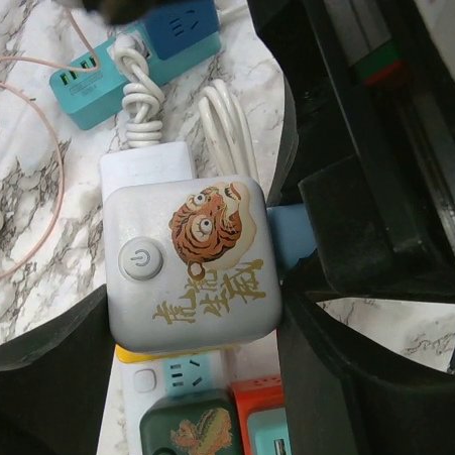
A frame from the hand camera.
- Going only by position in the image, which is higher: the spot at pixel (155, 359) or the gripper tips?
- The gripper tips
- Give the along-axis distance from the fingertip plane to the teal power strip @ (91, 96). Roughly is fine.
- About 25 centimeters
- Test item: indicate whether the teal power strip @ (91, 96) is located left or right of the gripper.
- Left
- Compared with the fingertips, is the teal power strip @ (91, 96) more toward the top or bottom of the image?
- Top
